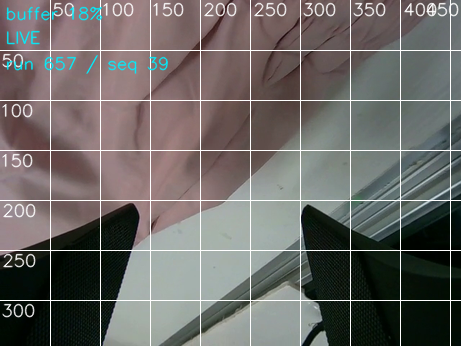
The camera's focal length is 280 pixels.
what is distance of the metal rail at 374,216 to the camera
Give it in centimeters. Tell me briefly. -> Roughly 23.2 centimeters from the viewpoint.
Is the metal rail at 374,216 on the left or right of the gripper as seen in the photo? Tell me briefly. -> right
